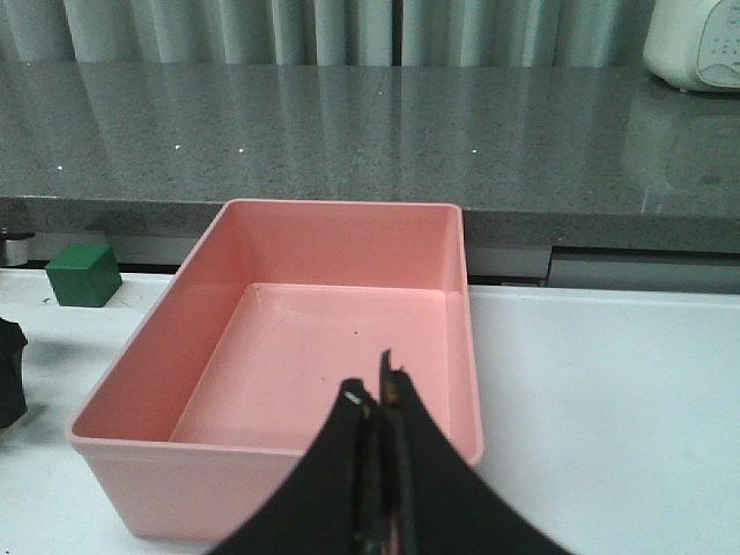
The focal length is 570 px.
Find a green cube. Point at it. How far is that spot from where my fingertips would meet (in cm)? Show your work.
Where the fingertips would meet: at (380, 420), depth: about 11.7 cm
Green cube: at (83, 274), depth: about 58.2 cm
Forward = object depth - fingertip depth = 58.2 - 11.7 = 46.5 cm
Right of the fingertips: about -28.9 cm
Down from the fingertips: about -2.1 cm
Total distance = sqrt(forward^2 + right^2 + down^2) = sqrt(46.5^2 + (-28.9)^2 + (-2.1)^2) = 54.8 cm
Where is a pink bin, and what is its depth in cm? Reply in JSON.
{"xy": [283, 305], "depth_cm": 59.3}
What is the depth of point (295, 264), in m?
0.612
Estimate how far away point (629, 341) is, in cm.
54.2
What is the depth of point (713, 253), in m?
0.597
